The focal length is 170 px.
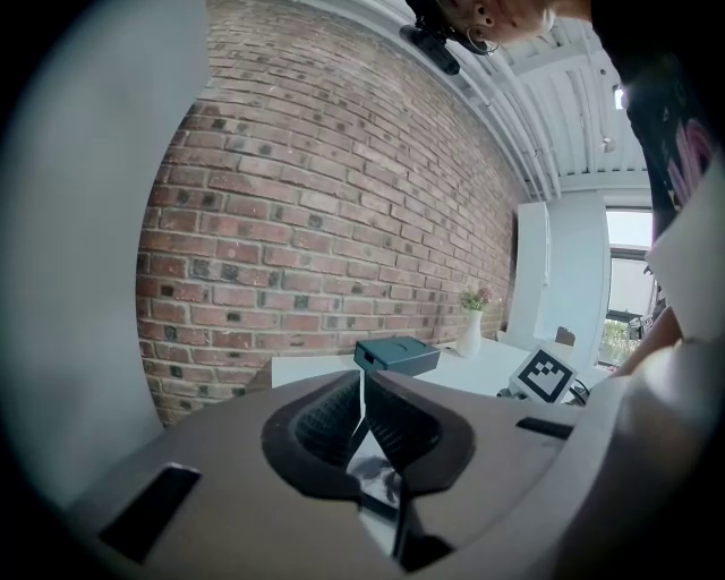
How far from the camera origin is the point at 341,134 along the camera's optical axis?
1.526ft

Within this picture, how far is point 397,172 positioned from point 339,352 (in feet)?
2.330

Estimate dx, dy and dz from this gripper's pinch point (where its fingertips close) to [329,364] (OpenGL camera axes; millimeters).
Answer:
(-112, -176, -377)

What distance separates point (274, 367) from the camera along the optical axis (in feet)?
1.327

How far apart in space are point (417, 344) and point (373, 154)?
708 millimetres

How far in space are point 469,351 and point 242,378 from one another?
0.854 m

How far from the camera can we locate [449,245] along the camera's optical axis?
79.7 centimetres

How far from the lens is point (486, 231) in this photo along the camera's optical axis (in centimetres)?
101.4

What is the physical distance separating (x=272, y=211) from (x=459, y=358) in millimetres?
871

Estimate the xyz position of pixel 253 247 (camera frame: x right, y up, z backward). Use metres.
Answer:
(-0.291, 0.108, -0.400)

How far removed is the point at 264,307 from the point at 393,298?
1.466 feet

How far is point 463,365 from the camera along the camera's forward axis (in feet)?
1.923

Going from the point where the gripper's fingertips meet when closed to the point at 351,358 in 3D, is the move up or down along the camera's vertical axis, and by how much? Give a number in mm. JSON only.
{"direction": "down", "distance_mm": 182}

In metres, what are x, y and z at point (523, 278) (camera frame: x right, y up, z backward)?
(1.458, 0.094, -1.227)

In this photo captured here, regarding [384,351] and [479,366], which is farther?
[479,366]

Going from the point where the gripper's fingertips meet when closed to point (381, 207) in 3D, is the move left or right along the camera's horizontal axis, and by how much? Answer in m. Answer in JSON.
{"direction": "right", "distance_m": 0.054}

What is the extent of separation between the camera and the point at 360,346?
1.679ft

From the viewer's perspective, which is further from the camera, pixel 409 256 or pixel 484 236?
pixel 484 236

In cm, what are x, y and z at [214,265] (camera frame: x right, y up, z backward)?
(-38.1, 5.8, -35.6)

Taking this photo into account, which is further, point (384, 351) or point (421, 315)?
point (421, 315)

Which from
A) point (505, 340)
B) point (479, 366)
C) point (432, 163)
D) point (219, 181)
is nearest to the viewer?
point (219, 181)

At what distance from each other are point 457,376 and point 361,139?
88.8cm

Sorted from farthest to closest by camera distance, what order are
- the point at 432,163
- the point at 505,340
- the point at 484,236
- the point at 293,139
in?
the point at 505,340
the point at 484,236
the point at 432,163
the point at 293,139

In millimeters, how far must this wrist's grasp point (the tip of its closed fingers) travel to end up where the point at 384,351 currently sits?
392

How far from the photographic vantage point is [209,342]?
36.2 centimetres

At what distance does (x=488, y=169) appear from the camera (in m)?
1.016

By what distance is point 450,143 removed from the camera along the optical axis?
2.462 feet
